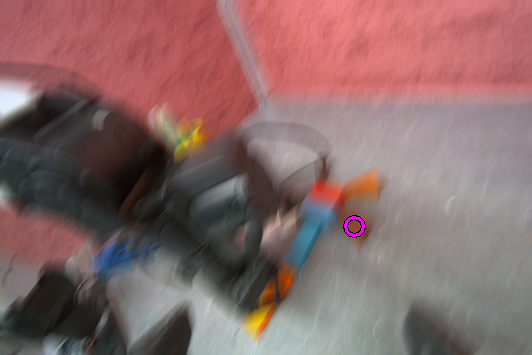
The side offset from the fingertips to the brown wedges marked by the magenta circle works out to 8.6 centimetres right.
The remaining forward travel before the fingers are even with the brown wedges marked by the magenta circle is 21.5 centimetres.
